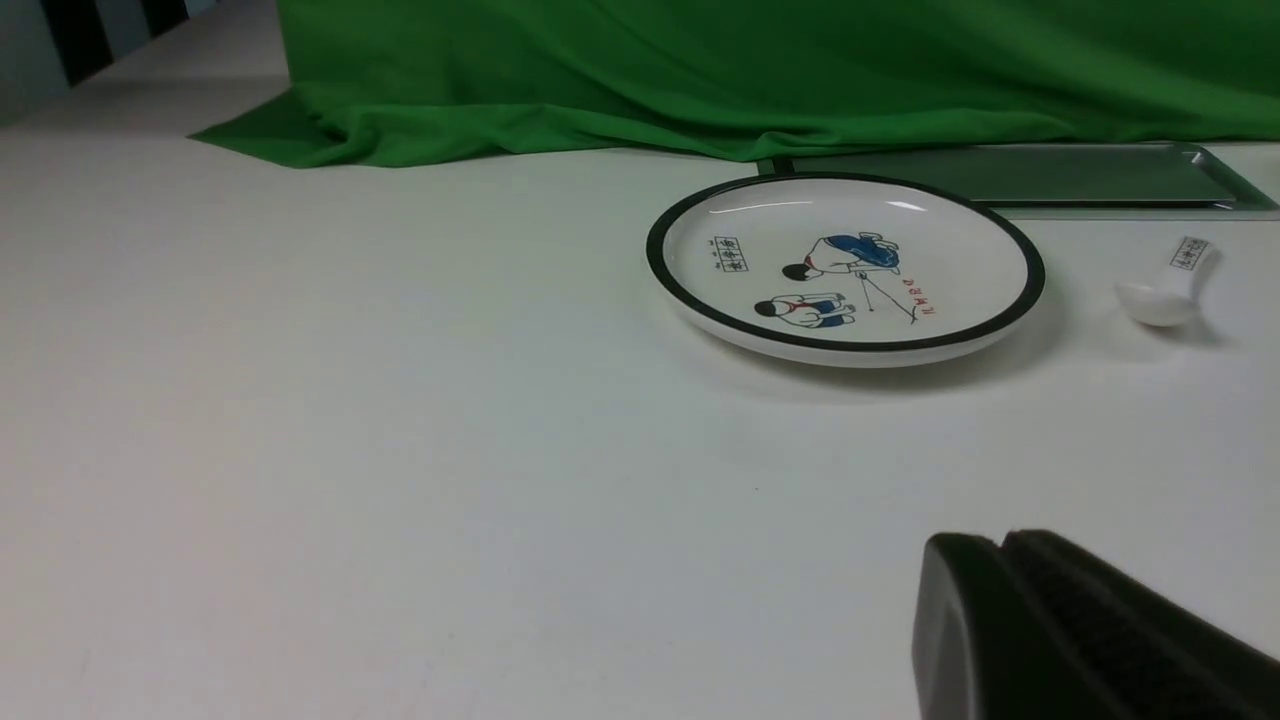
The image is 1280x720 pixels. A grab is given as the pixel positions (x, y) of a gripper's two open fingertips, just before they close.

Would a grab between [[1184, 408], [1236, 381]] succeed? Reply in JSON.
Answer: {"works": false, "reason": "misses"}

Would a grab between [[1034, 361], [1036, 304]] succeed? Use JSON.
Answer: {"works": false, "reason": "misses"}

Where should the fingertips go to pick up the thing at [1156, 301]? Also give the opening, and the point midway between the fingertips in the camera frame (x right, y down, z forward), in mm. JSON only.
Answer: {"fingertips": [[1068, 308], [1228, 352]], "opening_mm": 67, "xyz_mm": [228, -19, 412]}

